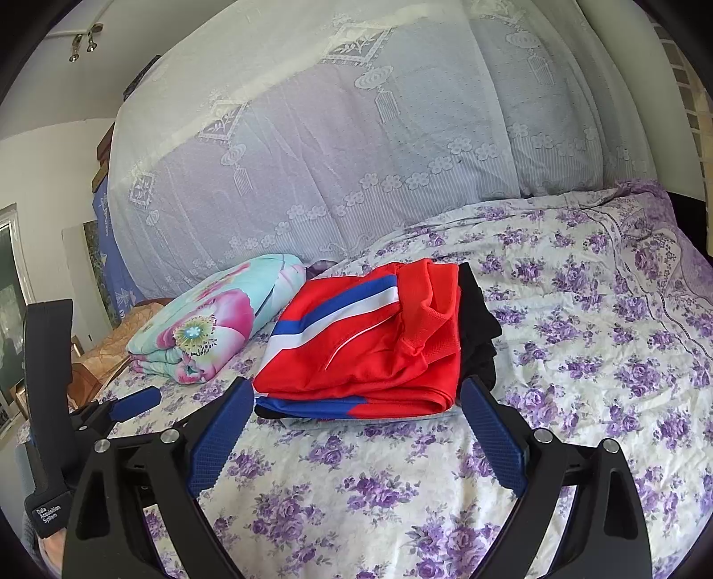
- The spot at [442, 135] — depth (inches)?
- About 18.8 inches.
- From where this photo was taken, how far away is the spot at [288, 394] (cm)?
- It's about 26.8 centimetres away.
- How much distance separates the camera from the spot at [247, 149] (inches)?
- Roughly 25.1 inches from the viewpoint.
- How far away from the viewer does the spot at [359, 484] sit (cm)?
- I'd say 21.2 centimetres.
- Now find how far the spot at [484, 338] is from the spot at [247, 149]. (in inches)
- Estimated: 29.4 inches.
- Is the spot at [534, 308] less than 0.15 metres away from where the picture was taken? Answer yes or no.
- No.
